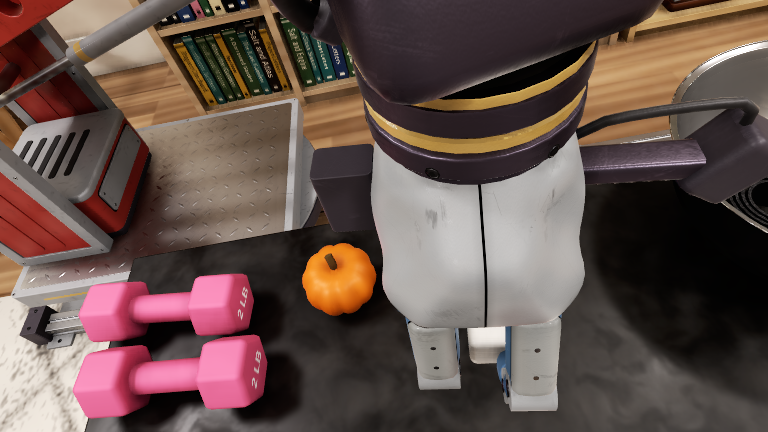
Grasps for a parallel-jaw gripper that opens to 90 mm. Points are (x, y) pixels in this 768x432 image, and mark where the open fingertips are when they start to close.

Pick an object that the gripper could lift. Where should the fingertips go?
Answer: [[189, 339], [257, 275]]

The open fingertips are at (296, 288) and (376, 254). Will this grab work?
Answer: Yes

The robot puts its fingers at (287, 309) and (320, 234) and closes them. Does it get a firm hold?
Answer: No

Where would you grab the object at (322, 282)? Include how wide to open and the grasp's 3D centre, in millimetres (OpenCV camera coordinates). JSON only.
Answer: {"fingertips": [[314, 313], [360, 242]], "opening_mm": 88, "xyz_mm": [-46, 61, 461]}

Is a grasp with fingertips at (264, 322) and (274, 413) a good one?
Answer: No

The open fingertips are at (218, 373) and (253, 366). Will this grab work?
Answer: No

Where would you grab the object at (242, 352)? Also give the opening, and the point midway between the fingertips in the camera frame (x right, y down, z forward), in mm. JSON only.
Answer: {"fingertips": [[194, 374], [278, 365]], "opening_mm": 82, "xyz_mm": [-137, 142, 425]}

